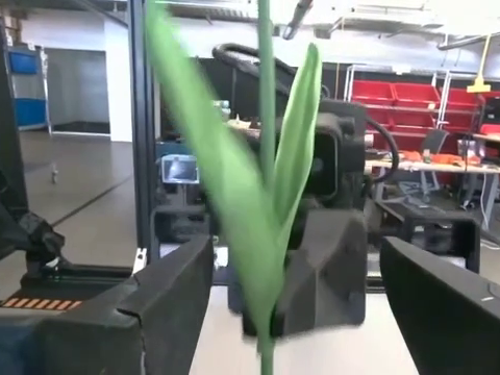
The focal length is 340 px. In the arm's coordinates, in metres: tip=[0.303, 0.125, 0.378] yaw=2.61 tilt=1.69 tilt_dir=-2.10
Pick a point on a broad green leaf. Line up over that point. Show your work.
Broad green leaf: pixel (239, 196)
Going straight down, the gripper lands at: (297, 246)
Error right in the image: about -0.018 m
Error up in the image: about -0.009 m, ignoring height (the point only appears above the landing spot because of the viewpoint)
Image right, in the arm's axes = (cos(yaw), sin(yaw)) = (cos(2.61), sin(2.61)) = (-0.862, 0.507)
Image up, in the arm's axes = (-sin(yaw), cos(yaw)) = (-0.507, -0.862)
Move = error right * image right + error up * image up = -0.018 * (-0.862, 0.507) + (-0.009) * (-0.507, -0.862) = (0.020, -0.001) m
Target = tip + move = (0.303, 0.125) + (0.020, -0.001) = (0.323, 0.124) m
Distance to move = sqrt(0.020^2 + (-0.001)^2) = 0.02002 m
Lined up already (within 0.02 m)? 0.02002 >= 0.02, so no
